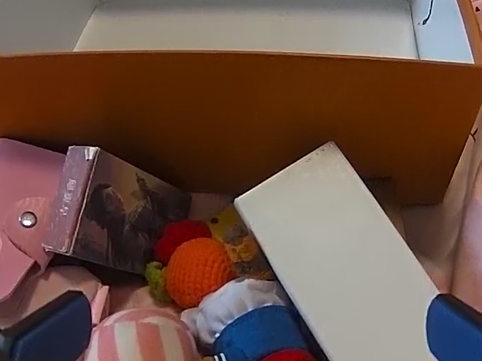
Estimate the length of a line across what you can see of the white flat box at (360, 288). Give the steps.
True size ≈ 5.8 cm
Edge pixels: (306, 323), (414, 255)
Size in pixels = √((414 - 306)² + (323 - 255)²) = 128 px
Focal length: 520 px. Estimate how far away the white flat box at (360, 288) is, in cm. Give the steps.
Depth = focal length · true size / size in pixels = 520 · 5.8 / 128 = 23.6 cm
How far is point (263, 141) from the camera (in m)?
0.279
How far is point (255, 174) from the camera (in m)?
0.305
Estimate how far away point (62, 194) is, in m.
0.255
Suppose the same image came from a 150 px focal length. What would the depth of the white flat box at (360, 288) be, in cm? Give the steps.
Depth = focal length · true size / size in pixels = 150 · 5.8 / 128 = 6.8 cm
